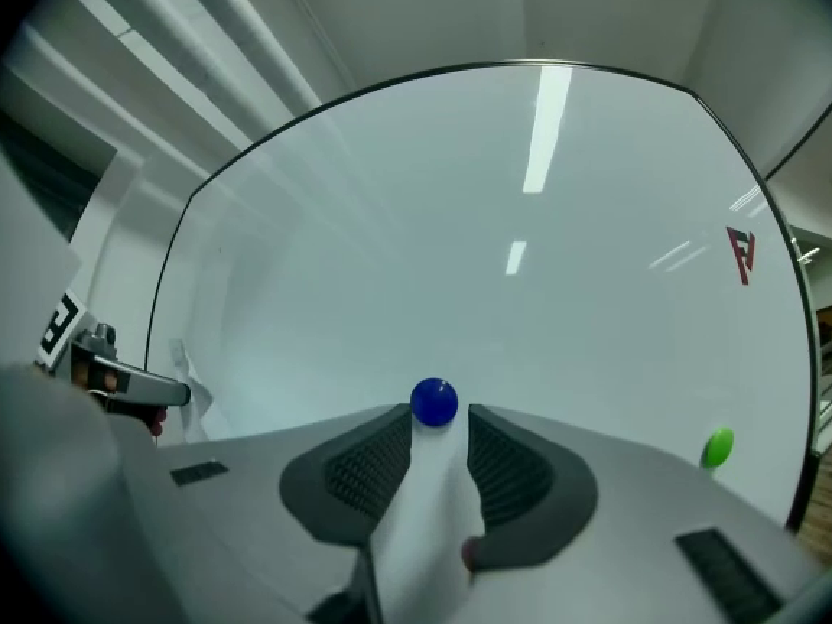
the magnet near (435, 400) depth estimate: 12.0 cm
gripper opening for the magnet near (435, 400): 2.8 cm
